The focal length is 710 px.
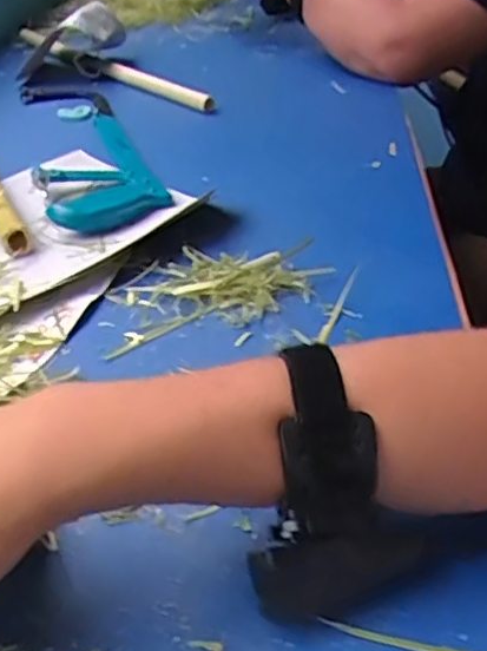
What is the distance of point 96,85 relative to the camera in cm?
91.5

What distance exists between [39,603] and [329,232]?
1.355 feet

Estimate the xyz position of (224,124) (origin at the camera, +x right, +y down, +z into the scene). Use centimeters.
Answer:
(-2.2, -22.9, 83.3)

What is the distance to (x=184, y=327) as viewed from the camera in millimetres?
470

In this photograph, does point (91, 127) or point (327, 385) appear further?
point (91, 127)

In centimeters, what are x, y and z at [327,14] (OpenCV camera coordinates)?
(9.9, -37.0, 88.8)

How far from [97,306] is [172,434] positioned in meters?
0.26

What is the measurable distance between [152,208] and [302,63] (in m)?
0.44

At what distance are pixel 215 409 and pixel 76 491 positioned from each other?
0.191ft

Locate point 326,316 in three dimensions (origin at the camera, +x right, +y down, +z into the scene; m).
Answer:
(0.055, -0.005, 0.479)

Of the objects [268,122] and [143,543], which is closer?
[143,543]

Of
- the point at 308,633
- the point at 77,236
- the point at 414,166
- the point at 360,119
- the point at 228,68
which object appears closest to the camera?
the point at 308,633

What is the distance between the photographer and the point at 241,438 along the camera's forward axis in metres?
0.26

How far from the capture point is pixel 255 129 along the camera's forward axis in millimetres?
842

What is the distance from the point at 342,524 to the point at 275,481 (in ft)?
0.12

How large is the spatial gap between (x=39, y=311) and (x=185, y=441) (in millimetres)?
255

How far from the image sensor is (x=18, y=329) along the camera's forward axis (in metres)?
0.46

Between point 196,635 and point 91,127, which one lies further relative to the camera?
point 91,127

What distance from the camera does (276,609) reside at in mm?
288

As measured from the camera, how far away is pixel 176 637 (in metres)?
0.28

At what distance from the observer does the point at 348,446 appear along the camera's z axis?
0.27 meters

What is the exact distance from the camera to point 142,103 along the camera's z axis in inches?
34.82

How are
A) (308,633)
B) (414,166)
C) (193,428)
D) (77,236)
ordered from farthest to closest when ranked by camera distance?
(414,166) > (77,236) > (308,633) > (193,428)
